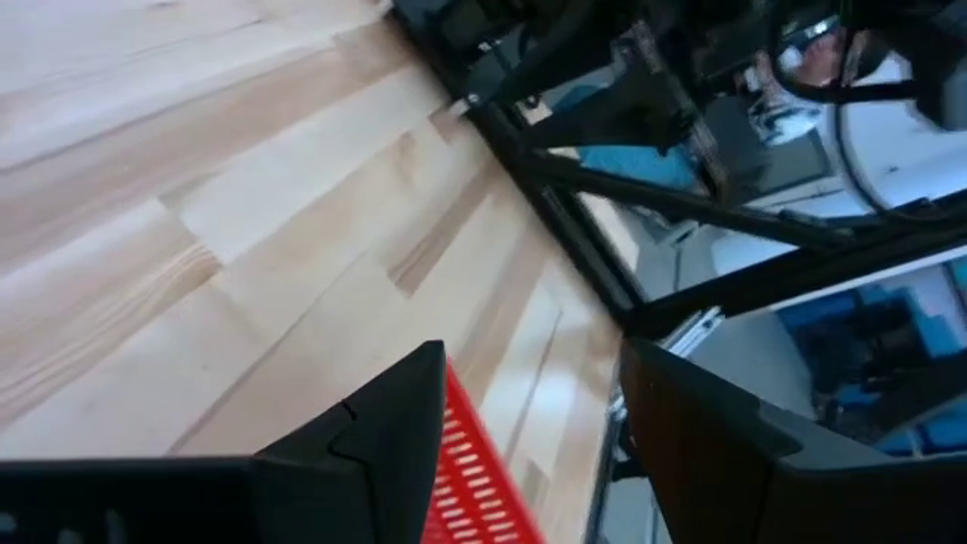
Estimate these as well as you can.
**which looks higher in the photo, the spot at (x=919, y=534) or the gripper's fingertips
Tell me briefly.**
The gripper's fingertips are higher in the photo.

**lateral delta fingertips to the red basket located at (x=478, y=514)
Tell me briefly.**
Roughly 1.6cm to the left for the red basket.

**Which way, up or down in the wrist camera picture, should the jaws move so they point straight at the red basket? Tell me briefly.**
Down, in its own frame.

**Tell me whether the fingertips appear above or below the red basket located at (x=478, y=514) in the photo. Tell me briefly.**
The fingertips appear above the red basket located at (x=478, y=514) in the photo.

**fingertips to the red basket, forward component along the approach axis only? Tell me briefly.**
Something like 11.2cm.

